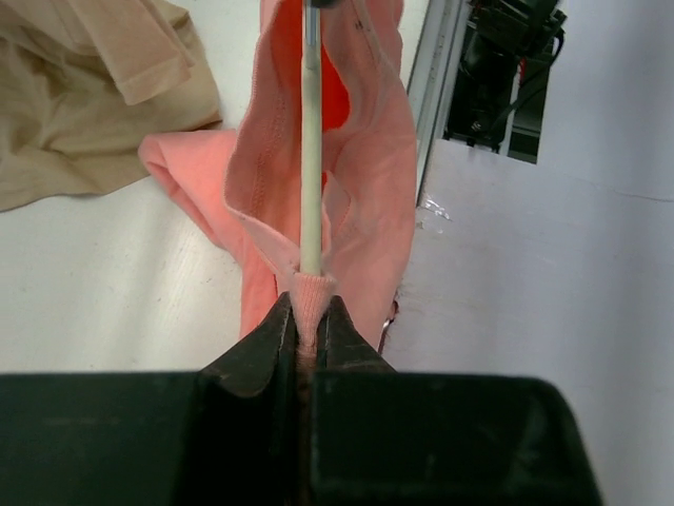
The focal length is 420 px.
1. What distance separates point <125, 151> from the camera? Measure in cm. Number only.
48.0
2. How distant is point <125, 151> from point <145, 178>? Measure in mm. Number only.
40
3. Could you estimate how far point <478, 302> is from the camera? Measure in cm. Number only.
44.5
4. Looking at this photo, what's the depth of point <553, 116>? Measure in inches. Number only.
19.9
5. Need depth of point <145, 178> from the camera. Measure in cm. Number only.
48.0
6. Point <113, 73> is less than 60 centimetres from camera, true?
yes
